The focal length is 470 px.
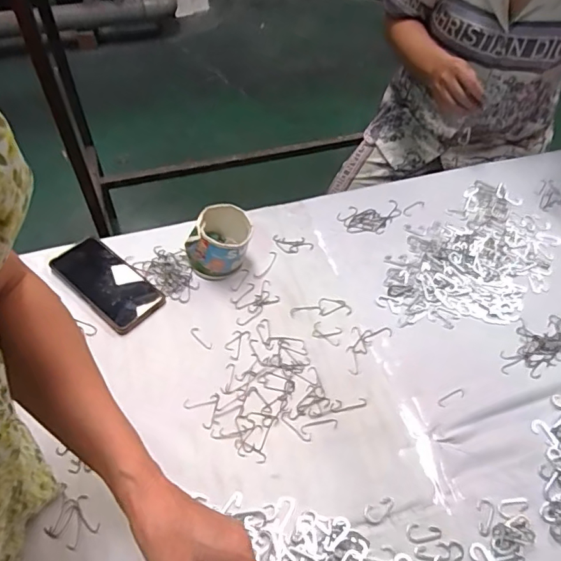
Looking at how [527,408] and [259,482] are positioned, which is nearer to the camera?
[259,482]

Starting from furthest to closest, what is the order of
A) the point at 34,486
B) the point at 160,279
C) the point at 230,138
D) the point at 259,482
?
1. the point at 230,138
2. the point at 160,279
3. the point at 259,482
4. the point at 34,486

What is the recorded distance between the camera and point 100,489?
1.709 feet

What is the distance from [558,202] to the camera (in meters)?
0.838

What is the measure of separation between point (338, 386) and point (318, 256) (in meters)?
0.218

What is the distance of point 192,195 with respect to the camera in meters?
2.019

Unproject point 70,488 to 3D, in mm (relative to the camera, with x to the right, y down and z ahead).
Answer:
(-228, 226, 513)

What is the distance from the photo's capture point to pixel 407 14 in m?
0.966

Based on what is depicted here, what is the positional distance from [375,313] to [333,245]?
0.137 meters

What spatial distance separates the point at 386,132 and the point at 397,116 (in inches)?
1.64

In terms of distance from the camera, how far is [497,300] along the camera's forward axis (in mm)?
698

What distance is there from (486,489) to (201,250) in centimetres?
46.2

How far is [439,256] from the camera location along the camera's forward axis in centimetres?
74.4

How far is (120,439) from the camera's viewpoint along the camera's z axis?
347mm

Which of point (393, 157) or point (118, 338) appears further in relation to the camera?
point (393, 157)

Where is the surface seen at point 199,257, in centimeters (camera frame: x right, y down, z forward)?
(-11.6, -3.2, 67.2)

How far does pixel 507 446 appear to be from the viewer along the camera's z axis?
0.568 meters

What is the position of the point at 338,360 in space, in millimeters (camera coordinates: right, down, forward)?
(77, 106, 625)

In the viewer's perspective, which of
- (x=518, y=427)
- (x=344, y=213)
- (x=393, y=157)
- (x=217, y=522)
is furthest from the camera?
(x=393, y=157)

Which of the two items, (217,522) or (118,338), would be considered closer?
(217,522)

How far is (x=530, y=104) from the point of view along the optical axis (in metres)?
0.997

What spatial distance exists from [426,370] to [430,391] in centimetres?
2.8

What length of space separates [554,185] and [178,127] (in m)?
1.779
